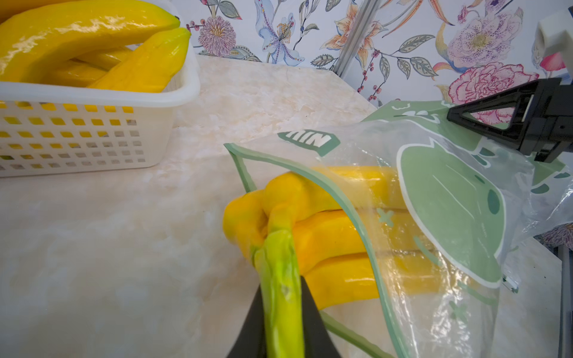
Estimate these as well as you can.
what is distance between pixel x=421, y=41 and pixel x=420, y=70
(Unit: cm) Number only.
Answer:
7.2
distance pixel x=64, y=311 and pixel x=438, y=78
(Unit: cm) Number only.
Answer:
78.2
How far does pixel x=177, y=99 sit from pixel x=180, y=305? (Unit: cm) Number only.
Answer:
15.0
I want to know how far pixel x=420, y=70 is from the camera. (Unit: cm) Number only.
Answer:
57.9
How far is pixel x=421, y=41 from where the picture was taken? (Unit: cm) Number only.
Answer:
56.6
Hey, which is nearer the camera, pixel x=180, y=305 or pixel x=438, y=78?
Answer:
pixel x=180, y=305
In this image, which is closer: pixel x=177, y=99 or pixel x=166, y=156?
Answer:
pixel x=177, y=99
Is the gap between the camera and pixel x=64, y=311 smaller than 7 cm? (yes/no)
Answer:
No
